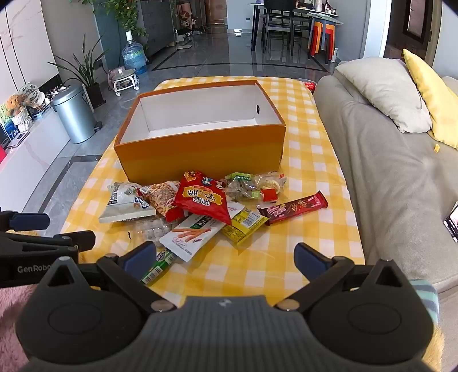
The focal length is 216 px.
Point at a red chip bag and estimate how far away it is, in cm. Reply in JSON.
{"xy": [203, 197], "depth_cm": 32.4}
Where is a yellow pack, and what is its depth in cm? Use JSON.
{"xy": [245, 225], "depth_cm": 32.4}
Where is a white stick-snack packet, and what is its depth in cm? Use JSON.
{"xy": [191, 237], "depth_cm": 30.4}
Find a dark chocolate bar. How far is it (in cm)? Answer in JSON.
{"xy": [295, 207], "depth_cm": 34.9}
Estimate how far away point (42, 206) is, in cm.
92.2
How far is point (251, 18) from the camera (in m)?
3.337
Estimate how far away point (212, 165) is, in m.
0.379
